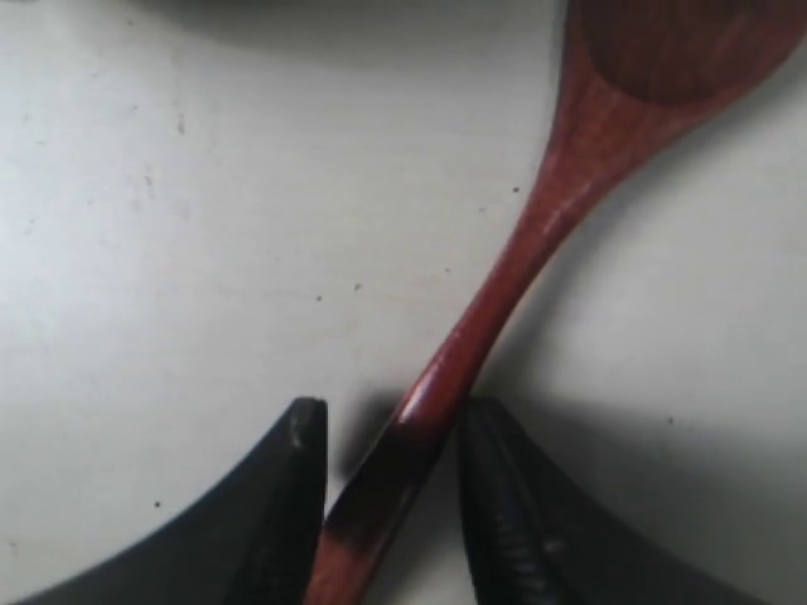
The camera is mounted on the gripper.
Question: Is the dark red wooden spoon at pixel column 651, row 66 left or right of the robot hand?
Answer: The dark red wooden spoon at pixel column 651, row 66? right.

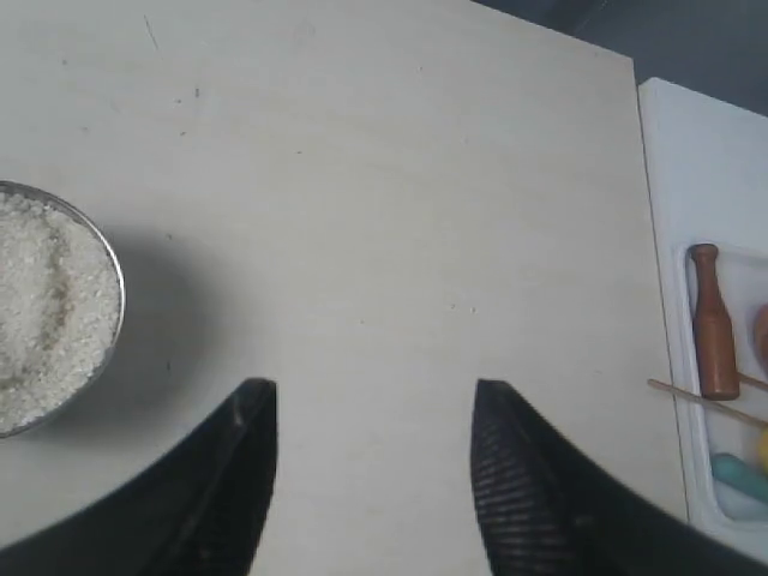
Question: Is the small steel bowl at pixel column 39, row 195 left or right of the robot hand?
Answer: The small steel bowl at pixel column 39, row 195? left.

